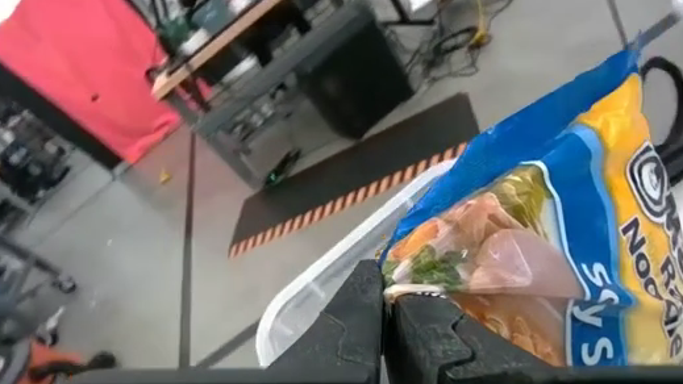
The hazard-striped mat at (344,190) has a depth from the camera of 2.19 m.
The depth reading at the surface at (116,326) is 2.60 m.
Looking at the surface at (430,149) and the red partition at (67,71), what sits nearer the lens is the surface at (430,149).
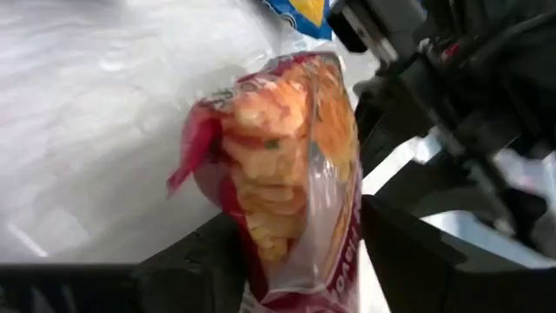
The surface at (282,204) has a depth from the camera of 0.07 m.
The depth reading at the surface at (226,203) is 0.08 m.
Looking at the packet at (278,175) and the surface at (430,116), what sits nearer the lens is the packet at (278,175).
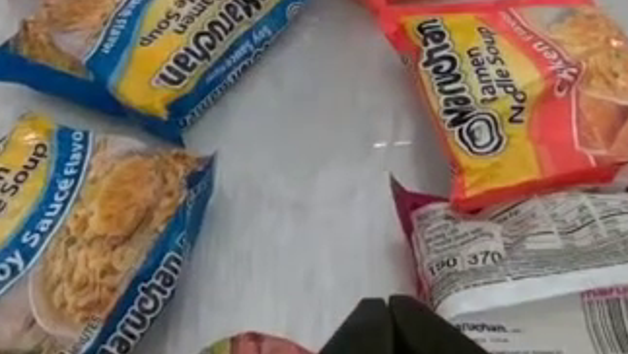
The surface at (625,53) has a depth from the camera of 0.28 m.
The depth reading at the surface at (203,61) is 0.31 m.
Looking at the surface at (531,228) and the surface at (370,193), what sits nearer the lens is the surface at (531,228).
